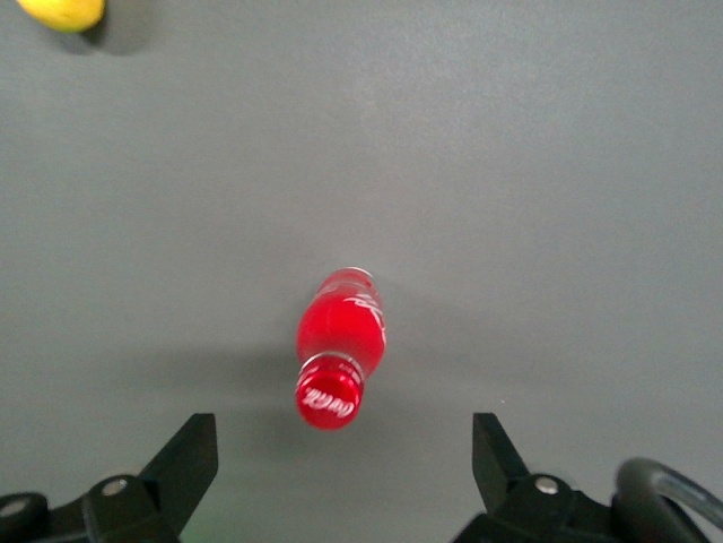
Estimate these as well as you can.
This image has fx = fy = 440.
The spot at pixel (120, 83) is 0.0cm above the tabletop.
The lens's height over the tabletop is 34.8cm.
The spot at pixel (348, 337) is 14.5cm above the tabletop.
